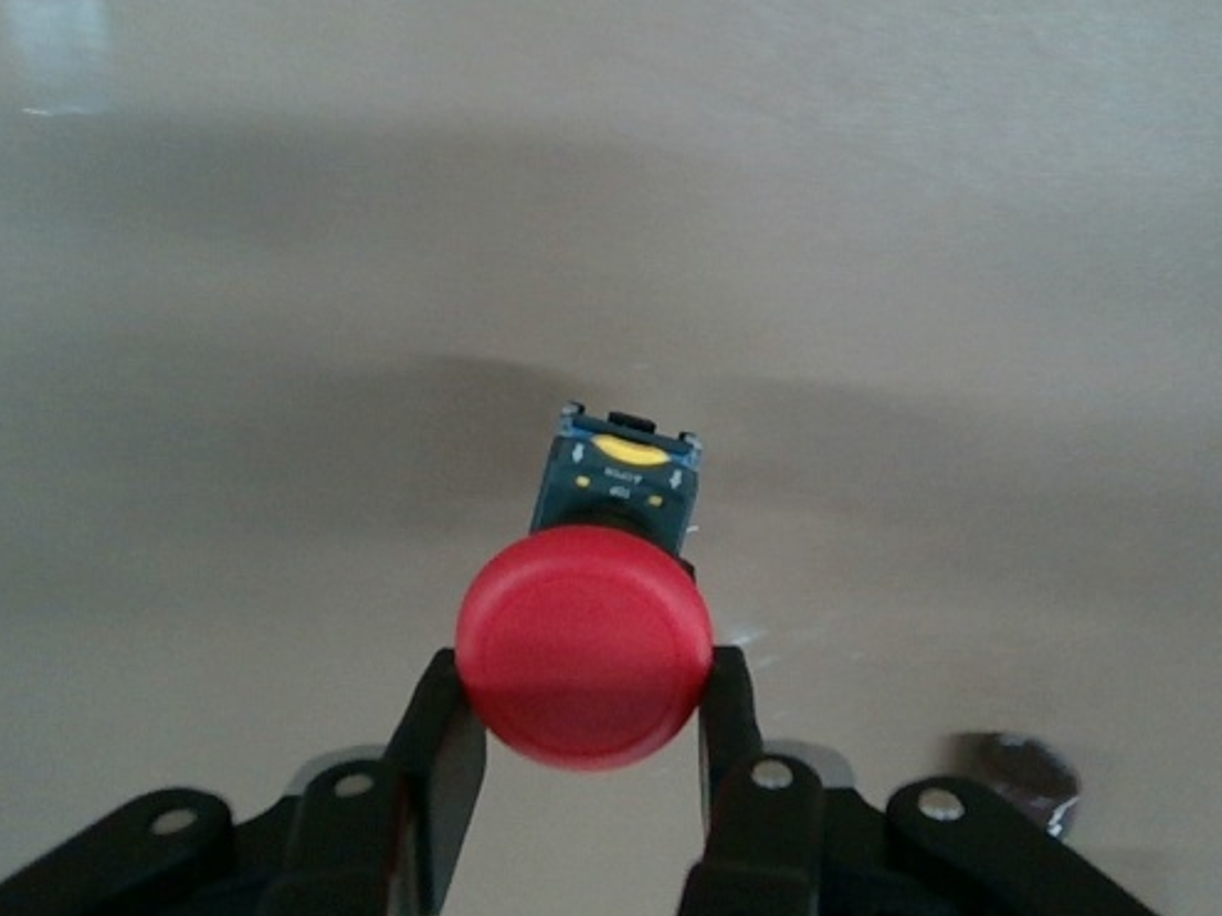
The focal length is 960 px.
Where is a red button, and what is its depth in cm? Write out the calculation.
Position in the image: (583, 628)
Edges: (457, 648), (712, 648)
Span in the image = 712 − 457 = 255 px
True span ≈ 3.8 cm
Depth = focal length × true span ÷ span in the image = 960 × 3.8 ÷ 255 = 14.3 cm
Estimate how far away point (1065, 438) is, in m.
0.270
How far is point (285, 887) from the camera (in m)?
0.090
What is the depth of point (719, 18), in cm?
24.3
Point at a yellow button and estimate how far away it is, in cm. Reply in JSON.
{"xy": [628, 453], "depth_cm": 17.9}
